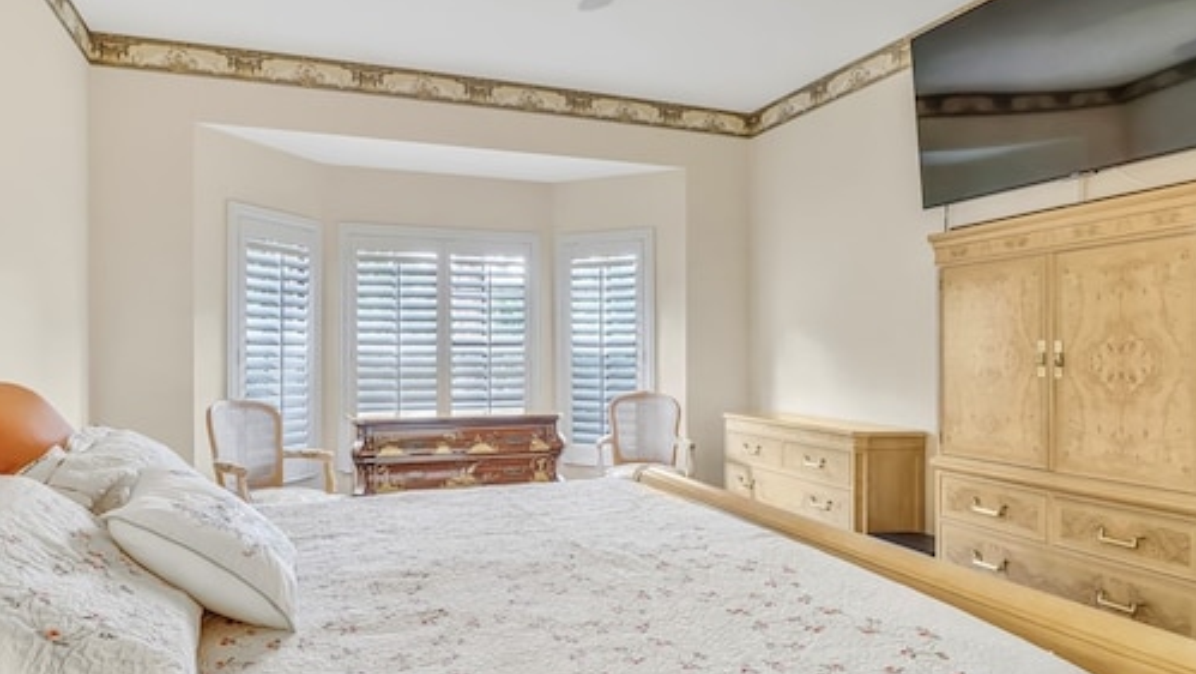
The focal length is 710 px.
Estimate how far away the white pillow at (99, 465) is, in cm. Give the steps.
Edges: (23, 475), (195, 470)
Real size ≈ 38.3 cm
Size in the image = √((195 − 23)² + (475 − 470)²) = 172 px
Distance from the camera = focal length × real size / size in the image = 710 × 38.3 / 172 = 158.1 cm
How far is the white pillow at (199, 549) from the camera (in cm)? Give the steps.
Edges: (118, 504), (296, 624)
Real size ≈ 39.9 cm
Size in the image = √((296 − 118)² + (624 − 504)²) = 215 px
Distance from the camera = focal length × real size / size in the image = 710 × 39.9 / 215 = 131.8 cm
